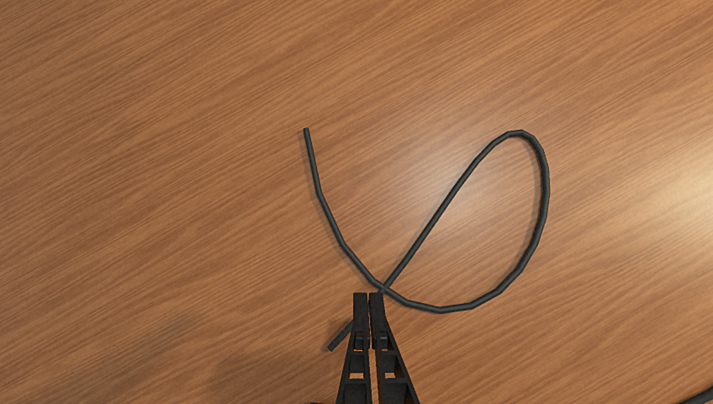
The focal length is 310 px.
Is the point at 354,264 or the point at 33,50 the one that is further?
the point at 33,50

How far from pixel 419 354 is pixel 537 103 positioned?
0.21 meters

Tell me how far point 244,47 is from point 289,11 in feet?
0.17

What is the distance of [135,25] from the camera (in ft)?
0.96

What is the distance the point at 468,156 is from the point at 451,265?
0.281 feet

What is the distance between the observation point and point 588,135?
0.24m

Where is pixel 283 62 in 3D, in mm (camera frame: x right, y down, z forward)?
(-64, -123, 273)

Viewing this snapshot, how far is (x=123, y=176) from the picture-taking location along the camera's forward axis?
0.875 ft

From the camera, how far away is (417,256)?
233 mm

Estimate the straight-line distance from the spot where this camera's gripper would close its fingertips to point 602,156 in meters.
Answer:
0.22

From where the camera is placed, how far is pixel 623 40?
0.817 feet

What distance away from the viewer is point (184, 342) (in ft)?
0.78

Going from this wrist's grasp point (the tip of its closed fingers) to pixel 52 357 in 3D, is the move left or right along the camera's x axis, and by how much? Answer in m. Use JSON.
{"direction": "left", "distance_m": 0.246}

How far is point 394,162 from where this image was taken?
24.8cm

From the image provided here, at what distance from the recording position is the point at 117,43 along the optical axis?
292 millimetres

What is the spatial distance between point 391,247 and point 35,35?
1.310ft

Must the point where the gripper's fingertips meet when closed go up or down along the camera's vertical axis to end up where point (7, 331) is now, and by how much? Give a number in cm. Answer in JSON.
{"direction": "down", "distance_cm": 6.0}

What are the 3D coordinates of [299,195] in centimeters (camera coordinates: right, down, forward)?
(-4.6, -0.5, 25.0)

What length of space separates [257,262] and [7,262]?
0.22 m

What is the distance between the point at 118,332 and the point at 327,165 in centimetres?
21.0

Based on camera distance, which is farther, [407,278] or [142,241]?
[142,241]

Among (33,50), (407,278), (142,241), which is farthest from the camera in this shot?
(33,50)

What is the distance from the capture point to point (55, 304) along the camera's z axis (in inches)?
9.91

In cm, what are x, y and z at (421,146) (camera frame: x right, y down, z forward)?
(5.2, -4.4, 24.8)

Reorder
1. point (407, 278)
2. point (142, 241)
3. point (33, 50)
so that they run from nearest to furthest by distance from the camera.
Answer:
point (407, 278)
point (142, 241)
point (33, 50)

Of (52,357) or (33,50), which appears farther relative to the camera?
(33,50)

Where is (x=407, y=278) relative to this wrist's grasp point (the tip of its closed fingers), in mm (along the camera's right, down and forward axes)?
(33, 12, 84)
